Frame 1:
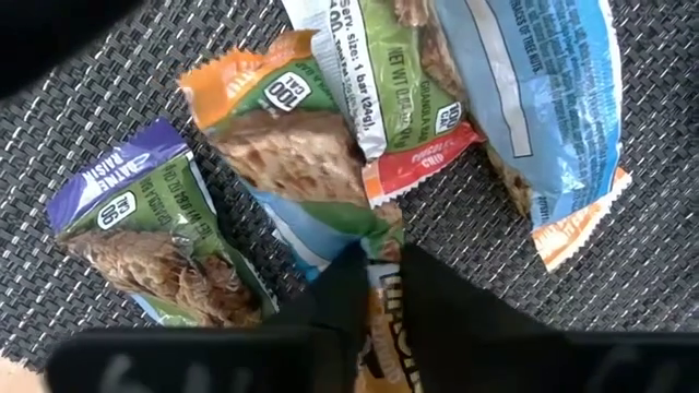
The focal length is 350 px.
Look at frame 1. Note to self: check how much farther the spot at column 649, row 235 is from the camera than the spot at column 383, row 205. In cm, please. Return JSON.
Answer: {"estimate_cm": 3.8}
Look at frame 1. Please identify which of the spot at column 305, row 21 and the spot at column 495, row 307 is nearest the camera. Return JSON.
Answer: {"estimate": "spot at column 495, row 307"}
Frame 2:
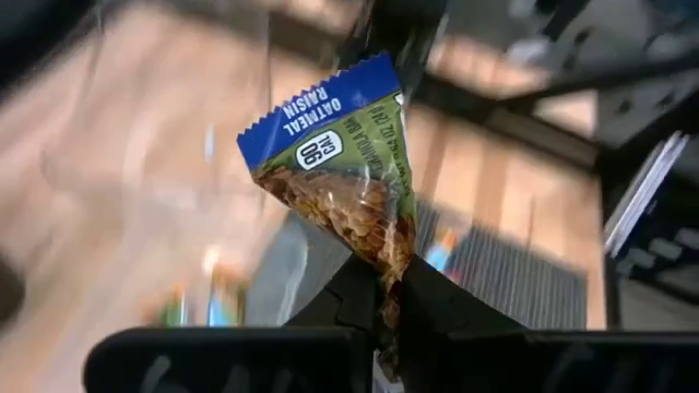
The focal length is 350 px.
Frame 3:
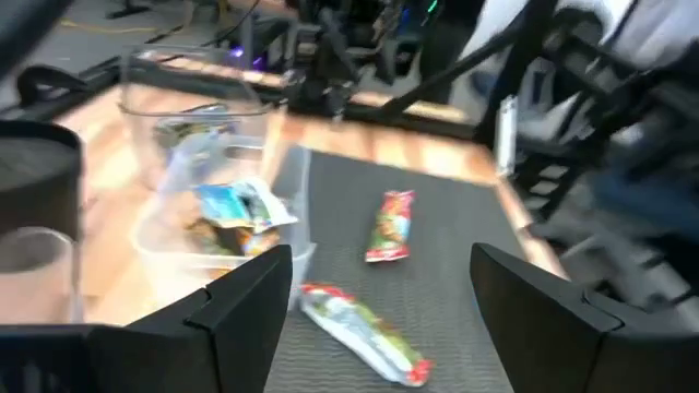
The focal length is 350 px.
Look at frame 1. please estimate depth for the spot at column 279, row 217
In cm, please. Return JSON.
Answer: {"estimate_cm": 8.9}
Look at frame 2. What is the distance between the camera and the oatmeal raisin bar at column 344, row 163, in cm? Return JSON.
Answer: {"estimate_cm": 9.1}
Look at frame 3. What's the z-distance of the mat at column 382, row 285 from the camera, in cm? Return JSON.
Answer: {"estimate_cm": 38.3}
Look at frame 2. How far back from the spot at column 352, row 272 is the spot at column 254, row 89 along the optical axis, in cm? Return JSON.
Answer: {"estimate_cm": 38.6}
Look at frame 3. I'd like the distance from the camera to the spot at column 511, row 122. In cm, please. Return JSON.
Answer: {"estimate_cm": 68.1}
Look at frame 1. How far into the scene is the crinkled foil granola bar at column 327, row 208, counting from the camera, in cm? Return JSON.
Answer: {"estimate_cm": 8.5}
